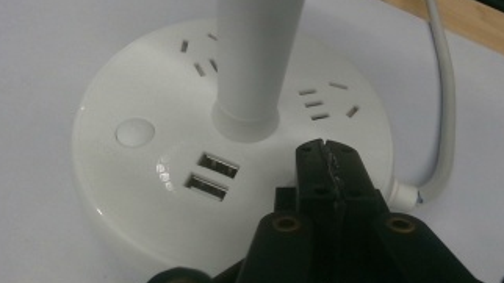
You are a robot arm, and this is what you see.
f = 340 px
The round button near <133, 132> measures 1.2 centimeters across.
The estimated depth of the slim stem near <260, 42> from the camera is 7.8 centimeters.
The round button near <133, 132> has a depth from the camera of 11.4 centimeters.
